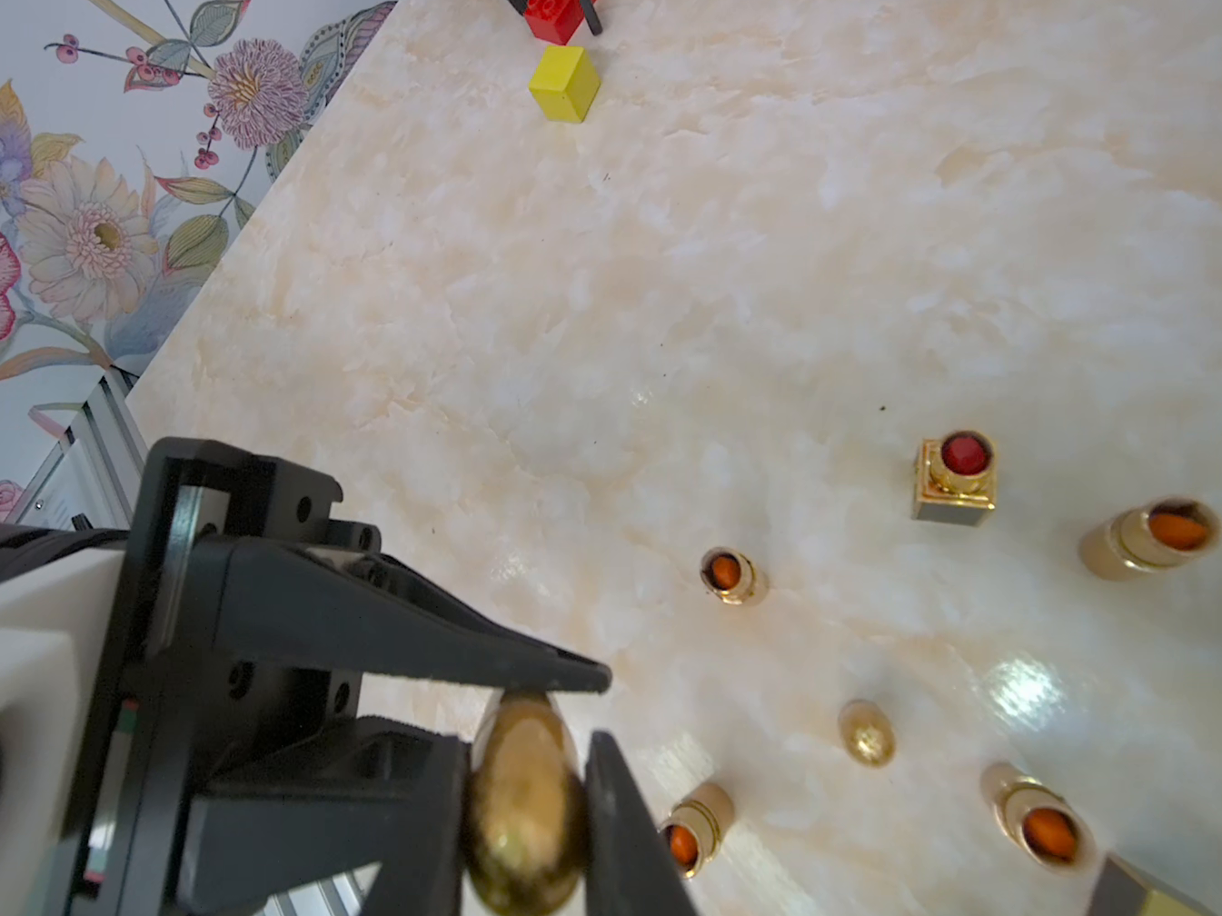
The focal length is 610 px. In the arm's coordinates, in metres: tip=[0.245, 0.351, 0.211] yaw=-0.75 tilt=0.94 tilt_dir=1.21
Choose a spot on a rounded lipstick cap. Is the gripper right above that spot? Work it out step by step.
Rounded lipstick cap: pixel (527, 817)
Spot straight below the gripper: (527, 777)
Error right in the image ~ 0.009 m
Error up in the image ~ -0.002 m
Image right, in the arm's axes = (cos(yaw), sin(yaw)) = (cos(-0.75), sin(-0.75)) = (0.732, -0.682)
Image up, in the arm's axes = (-sin(yaw), cos(yaw)) = (0.682, 0.732)
Move = error right * image right + error up * image up = 0.009 * (0.732, -0.682) + (-0.002) * (0.682, 0.732) = (0.005, -0.008) m
Target = tip + move = (0.245, 0.351) + (0.005, -0.008) = (0.250, 0.343) m
Length of the move = sqrt(0.005**2 + (-0.008)**2) = 0.009 m
Lined up (within 0.02 m)? 0.009 < 0.02, so yes
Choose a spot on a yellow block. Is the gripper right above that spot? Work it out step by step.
Yellow block: pixel (563, 81)
Spot straight below the gripper: (527, 777)
Error right in the image ~ -0.059 m, after correcting for the viewing angle (in raw pixels, the point is right of the landing spot)
Error up in the image ~ 0.335 m
Image right, in the arm's axes = (cos(yaw), sin(yaw)) = (cos(-0.75), sin(-0.75)) = (0.732, -0.682)
Image up, in the arm's axes = (-sin(yaw), cos(yaw)) = (0.682, 0.732)
Move = error right * image right + error up * image up = -0.059 * (0.732, -0.682) + 0.335 * (0.682, 0.732) = (0.185, 0.285) m
Target = tip + move = (0.245, 0.351) + (0.185, 0.285) = (0.430, 0.636) m
Length of the move = sqrt(0.185**2 + 0.285**2) = 0.340 m
Lined up (within 0.02 m)? 0.340 >= 0.02, so no
